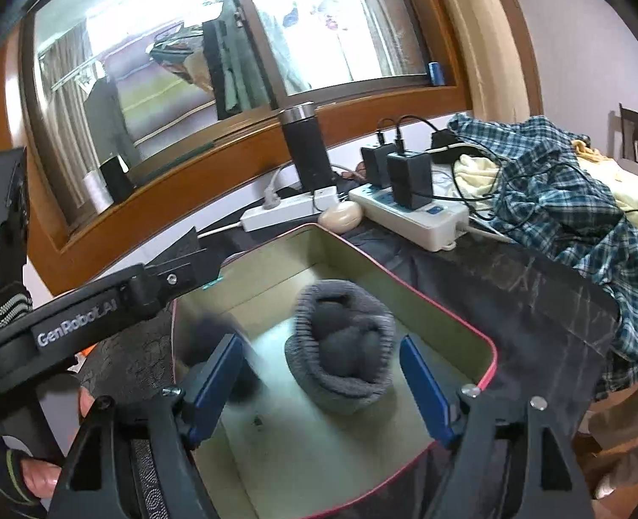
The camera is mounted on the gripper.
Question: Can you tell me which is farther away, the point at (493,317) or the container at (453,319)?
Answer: point at (493,317)

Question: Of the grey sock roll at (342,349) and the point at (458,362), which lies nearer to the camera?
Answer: grey sock roll at (342,349)

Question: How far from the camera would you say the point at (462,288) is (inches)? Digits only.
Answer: 8.9

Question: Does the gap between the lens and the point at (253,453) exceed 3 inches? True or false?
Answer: true

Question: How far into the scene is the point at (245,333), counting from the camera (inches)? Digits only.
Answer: 10.2

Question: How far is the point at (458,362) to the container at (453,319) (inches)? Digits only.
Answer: 1.7

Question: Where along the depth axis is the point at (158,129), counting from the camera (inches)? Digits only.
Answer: 49.2

